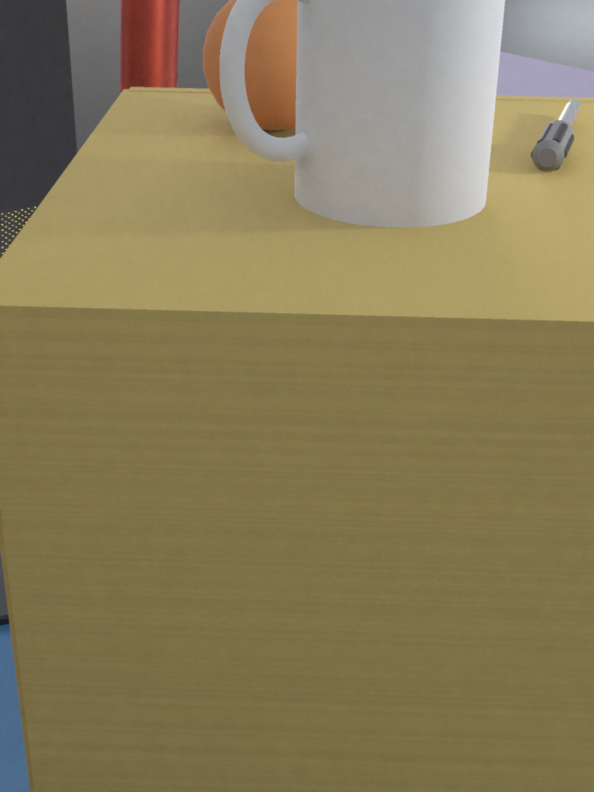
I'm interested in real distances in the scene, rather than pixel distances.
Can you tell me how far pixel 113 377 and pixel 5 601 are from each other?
0.502 m

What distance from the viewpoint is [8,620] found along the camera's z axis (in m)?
0.847

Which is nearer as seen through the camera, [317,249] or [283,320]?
[283,320]

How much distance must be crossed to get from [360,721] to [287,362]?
169mm

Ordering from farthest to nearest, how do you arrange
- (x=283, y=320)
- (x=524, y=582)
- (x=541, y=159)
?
(x=541, y=159), (x=524, y=582), (x=283, y=320)

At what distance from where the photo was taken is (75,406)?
416mm

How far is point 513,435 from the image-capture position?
1.367 feet

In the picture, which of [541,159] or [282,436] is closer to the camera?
[282,436]

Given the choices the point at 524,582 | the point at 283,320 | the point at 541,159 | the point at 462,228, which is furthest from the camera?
the point at 541,159

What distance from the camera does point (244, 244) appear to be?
459mm

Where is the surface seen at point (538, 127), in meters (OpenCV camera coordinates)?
(0.133, -0.148, 0.633)

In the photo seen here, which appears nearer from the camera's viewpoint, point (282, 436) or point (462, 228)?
point (282, 436)

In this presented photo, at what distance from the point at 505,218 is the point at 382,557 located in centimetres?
15.7

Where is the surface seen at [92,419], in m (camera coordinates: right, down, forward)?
(-0.074, 0.009, 0.419)

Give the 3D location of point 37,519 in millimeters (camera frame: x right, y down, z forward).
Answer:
(-99, 47, 439)

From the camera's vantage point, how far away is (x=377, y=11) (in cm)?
44.2

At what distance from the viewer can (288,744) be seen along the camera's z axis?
48.8 centimetres

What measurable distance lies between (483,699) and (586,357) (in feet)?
0.518

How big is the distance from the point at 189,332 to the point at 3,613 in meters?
0.514

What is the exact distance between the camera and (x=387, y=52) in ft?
1.470

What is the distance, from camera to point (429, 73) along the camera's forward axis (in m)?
0.452

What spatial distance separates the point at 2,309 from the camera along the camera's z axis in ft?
1.311

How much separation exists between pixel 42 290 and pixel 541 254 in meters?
0.193
